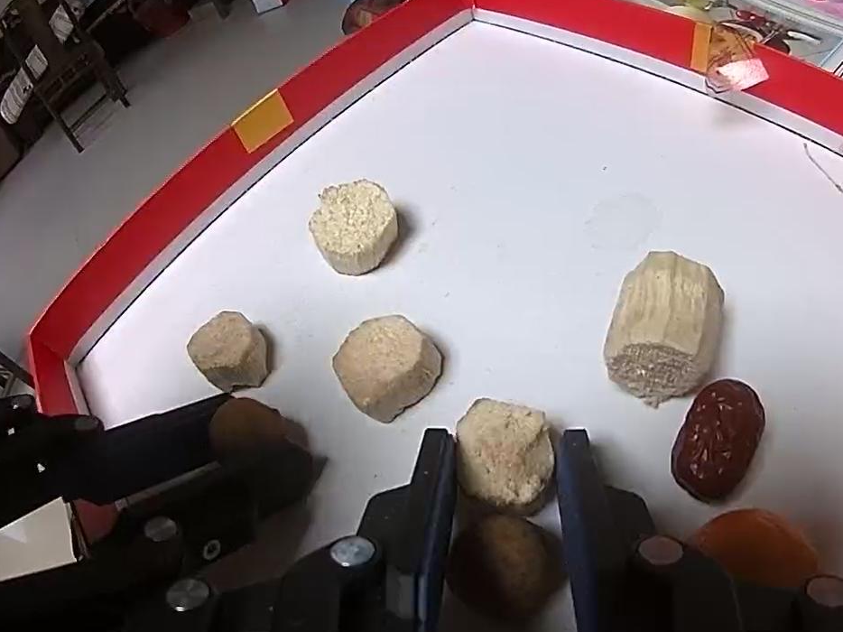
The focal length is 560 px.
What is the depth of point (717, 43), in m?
0.171
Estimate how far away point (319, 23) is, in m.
2.258
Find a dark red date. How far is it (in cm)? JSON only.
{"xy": [724, 426], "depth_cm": 11.1}
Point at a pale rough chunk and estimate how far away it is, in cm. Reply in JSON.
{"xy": [663, 332], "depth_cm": 11.6}
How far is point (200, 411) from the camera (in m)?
0.129
